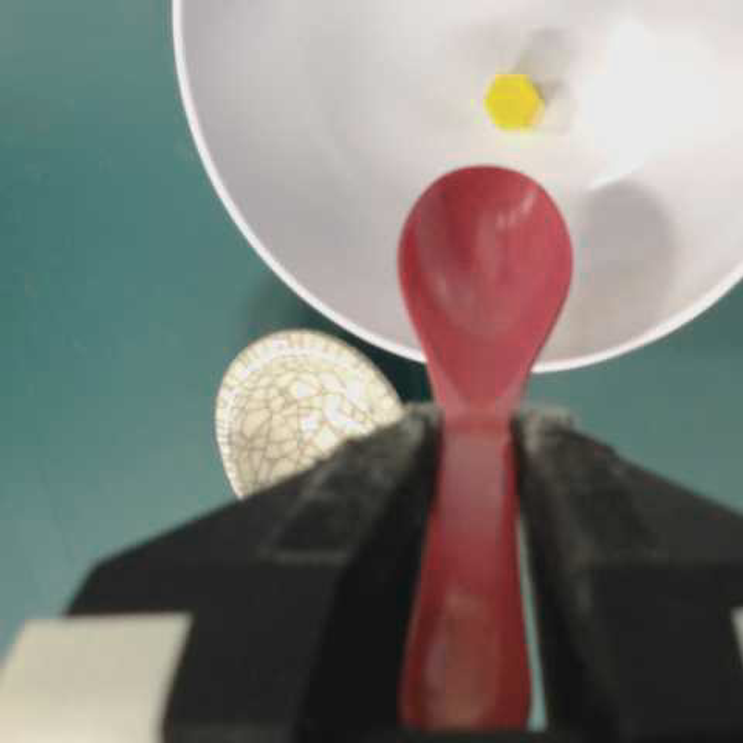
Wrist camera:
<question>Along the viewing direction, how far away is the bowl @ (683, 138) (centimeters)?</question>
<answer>Roughly 24 cm.</answer>
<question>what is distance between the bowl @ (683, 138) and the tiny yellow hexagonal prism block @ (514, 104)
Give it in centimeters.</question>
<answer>Roughly 4 cm in a straight line.</answer>
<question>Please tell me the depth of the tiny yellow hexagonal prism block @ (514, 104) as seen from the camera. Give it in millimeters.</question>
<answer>Depth: 245 mm.</answer>
